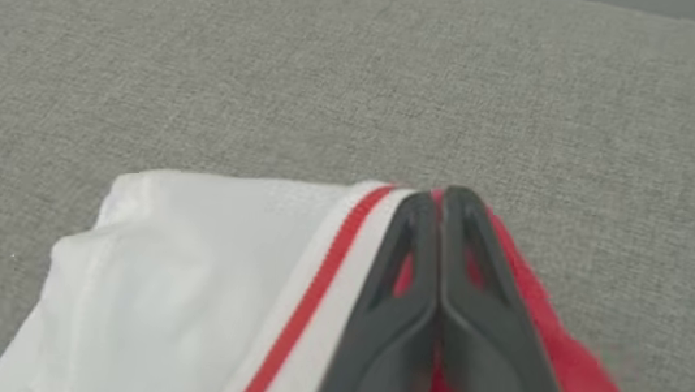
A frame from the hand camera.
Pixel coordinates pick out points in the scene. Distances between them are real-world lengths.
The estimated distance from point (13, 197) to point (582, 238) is 7.2 inches.
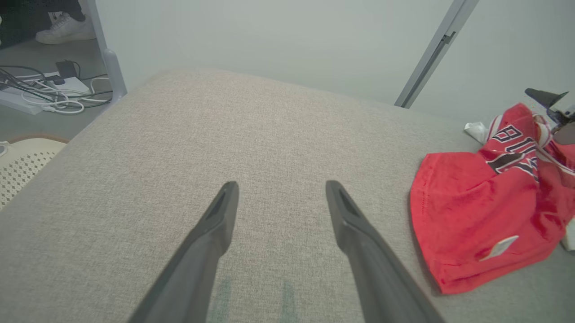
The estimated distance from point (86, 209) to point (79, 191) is 1.0 inches.
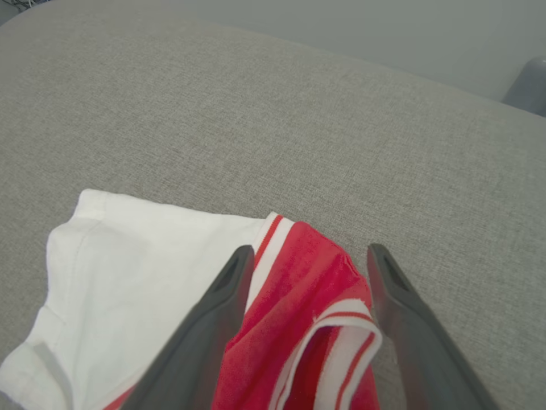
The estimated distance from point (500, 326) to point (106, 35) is 15.7 inches.
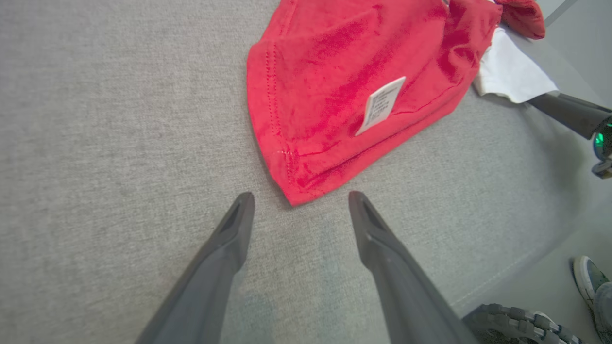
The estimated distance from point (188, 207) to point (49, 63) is 4.3 inches.
